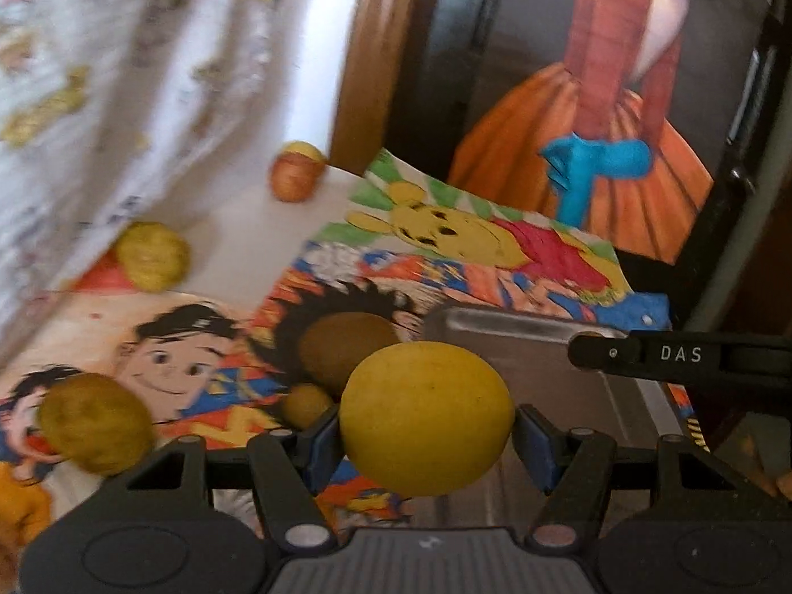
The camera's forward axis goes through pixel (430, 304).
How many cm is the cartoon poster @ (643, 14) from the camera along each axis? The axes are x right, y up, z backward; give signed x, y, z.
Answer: (42.1, 58.4, -60.0)
